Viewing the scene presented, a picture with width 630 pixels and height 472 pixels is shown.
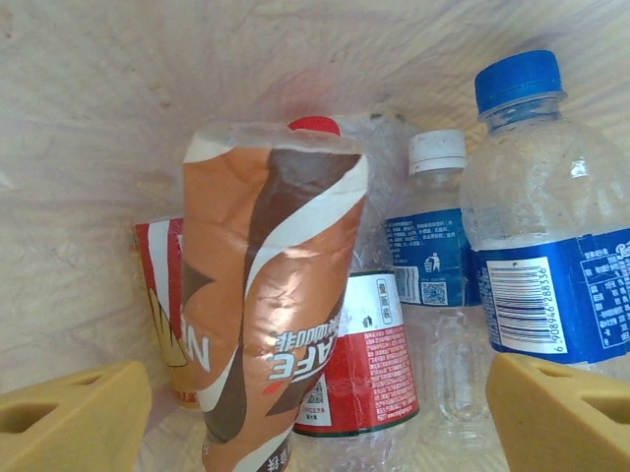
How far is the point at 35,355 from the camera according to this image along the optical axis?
0.714 feet

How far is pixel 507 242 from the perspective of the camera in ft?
0.483

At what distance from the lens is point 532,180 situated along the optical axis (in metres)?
0.145

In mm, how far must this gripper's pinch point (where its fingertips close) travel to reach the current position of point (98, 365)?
180

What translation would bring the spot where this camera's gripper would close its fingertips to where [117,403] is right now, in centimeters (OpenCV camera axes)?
(-4.2, 0.2, -1.2)

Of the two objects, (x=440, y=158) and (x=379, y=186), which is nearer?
(x=440, y=158)

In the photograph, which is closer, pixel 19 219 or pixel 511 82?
pixel 511 82

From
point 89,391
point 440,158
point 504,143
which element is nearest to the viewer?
point 89,391

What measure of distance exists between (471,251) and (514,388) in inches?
4.01

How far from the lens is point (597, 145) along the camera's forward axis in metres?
0.135

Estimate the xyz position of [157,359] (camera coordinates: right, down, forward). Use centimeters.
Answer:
(-9.0, 7.4, 22.4)

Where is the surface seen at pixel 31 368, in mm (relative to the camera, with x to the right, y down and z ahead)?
(-159, 77, 217)

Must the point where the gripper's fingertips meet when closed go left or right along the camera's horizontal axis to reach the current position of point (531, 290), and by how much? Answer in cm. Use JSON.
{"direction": "right", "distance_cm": 8.0}

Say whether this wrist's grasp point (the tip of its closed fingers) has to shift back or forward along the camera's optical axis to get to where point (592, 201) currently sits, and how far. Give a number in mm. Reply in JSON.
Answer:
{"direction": "forward", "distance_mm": 43}

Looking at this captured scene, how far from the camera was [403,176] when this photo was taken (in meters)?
0.225

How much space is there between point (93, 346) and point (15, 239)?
0.245ft

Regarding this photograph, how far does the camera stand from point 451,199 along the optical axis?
187mm

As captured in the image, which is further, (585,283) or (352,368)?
(352,368)

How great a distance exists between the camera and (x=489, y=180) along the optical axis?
0.158 metres

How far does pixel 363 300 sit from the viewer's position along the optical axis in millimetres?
168

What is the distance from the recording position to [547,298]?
13.6 cm

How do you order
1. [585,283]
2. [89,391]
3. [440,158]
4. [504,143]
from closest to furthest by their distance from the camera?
[89,391]
[585,283]
[504,143]
[440,158]

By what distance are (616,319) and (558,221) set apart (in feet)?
0.125

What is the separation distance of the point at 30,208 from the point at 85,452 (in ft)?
0.638

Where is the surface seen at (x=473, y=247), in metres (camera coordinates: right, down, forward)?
(0.070, 0.006, 0.166)

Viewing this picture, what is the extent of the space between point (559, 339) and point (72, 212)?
246 mm

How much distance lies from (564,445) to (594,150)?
11.0 cm
